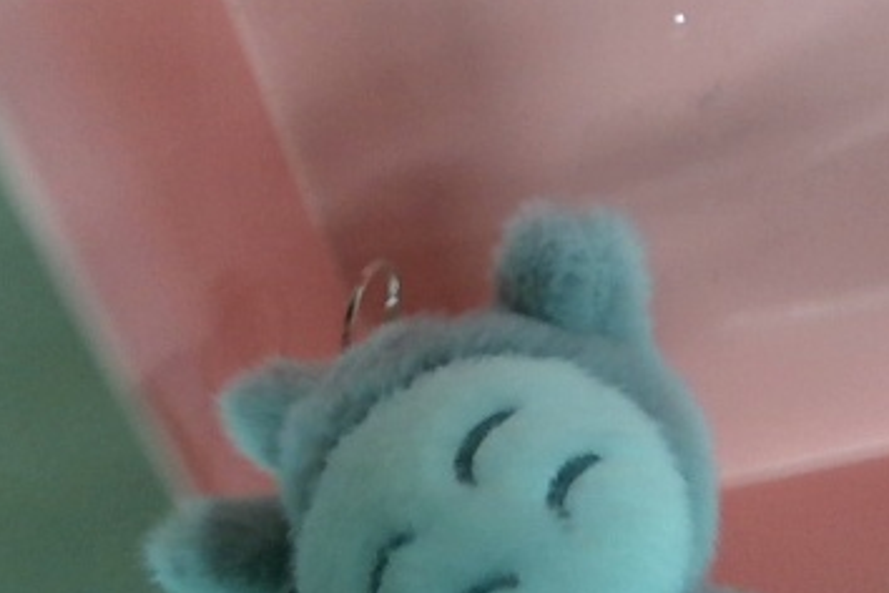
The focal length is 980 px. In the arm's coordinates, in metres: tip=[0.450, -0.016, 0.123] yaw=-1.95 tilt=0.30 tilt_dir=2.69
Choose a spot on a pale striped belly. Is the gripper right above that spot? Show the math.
Pale striped belly: pixel (493, 536)
Spot straight below the gripper: (513, 241)
Error right in the image ≈ 0.005 m (as if seen from straight overhead; perspective puts the point's pixel left of the landing spot)
Error up in the image ≈ 0.041 m (as if seen from straight overhead; perspective puts the point's pixel below the landing spot)
Image right, in the arm's axes = (cos(yaw), sin(yaw)) = (cos(-1.95), sin(-1.95)) = (-0.370, -0.929)
Image up, in the arm's axes = (-sin(yaw), cos(yaw)) = (0.929, -0.370)
Move = error right × image right + error up × image up = 0.005 × (-0.370, -0.929) + 0.041 × (0.929, -0.370) = (0.036, -0.020) m
Target = tip + move = (0.450, -0.016) + (0.036, -0.020) = (0.486, -0.036) m
Distance to move = √(0.036² + (-0.020)²) = 0.041 m
Lined up (within 0.02 m)? 0.041 ≥ 0.02, so no
